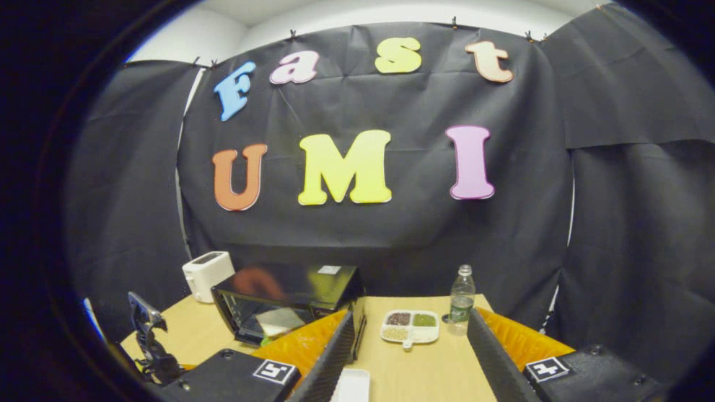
The oven located at (290, 300) appears at a camera distance of 41.1 cm.
The direct distance between the oven located at (290, 300) and point (404, 92) works out to 81.7 cm.
The Euclidean distance from point (249, 305) to point (332, 174) measures 55.7 cm.
The camera is separated from point (569, 340) by 42.4 cm.
Seen from the camera, point (249, 305) lies at a depth of 55.9 cm.
Point (569, 340) and point (496, 365) are 94.5 cm apart.
Seen from the camera, of point (496, 365) and point (291, 246) the further one is point (291, 246).
Straight-line distance, point (410, 194) to point (291, 246): 48.6 cm.
